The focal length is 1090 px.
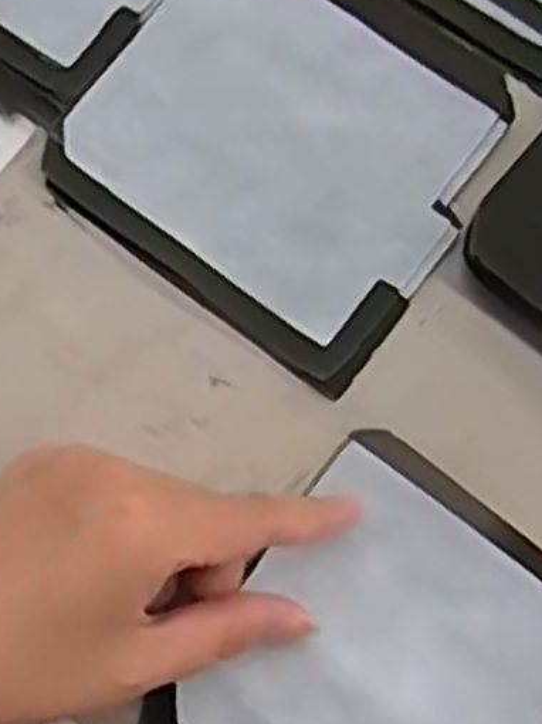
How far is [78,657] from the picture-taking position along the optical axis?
0.307 metres

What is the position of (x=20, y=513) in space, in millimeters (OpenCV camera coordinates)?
(-73, 44, 318)

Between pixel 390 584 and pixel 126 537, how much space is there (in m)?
0.101

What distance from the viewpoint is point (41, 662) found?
0.995ft

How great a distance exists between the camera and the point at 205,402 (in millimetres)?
377

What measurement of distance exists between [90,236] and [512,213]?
14.9cm

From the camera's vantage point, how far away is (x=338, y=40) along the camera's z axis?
1.320 feet

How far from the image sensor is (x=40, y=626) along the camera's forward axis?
0.301 metres

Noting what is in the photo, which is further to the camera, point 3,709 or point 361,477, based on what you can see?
point 361,477

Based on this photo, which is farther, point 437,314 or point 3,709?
point 437,314

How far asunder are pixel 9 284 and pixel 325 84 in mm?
136

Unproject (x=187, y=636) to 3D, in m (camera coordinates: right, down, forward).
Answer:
(-0.024, 0.080, 0.324)

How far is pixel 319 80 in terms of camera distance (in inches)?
15.69

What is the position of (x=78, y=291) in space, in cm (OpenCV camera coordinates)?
(-6.8, -2.5, 38.1)

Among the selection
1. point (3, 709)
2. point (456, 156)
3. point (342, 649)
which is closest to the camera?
point (3, 709)

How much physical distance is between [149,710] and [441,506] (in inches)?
4.62

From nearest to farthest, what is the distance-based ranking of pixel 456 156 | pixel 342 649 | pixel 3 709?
pixel 3 709 < pixel 342 649 < pixel 456 156

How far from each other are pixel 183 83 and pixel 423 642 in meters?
0.212

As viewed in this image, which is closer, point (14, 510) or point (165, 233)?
point (14, 510)

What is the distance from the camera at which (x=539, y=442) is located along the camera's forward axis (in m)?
0.379

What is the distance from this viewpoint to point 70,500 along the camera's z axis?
1.021ft

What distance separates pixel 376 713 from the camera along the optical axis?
0.348m

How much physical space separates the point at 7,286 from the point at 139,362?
0.054 metres
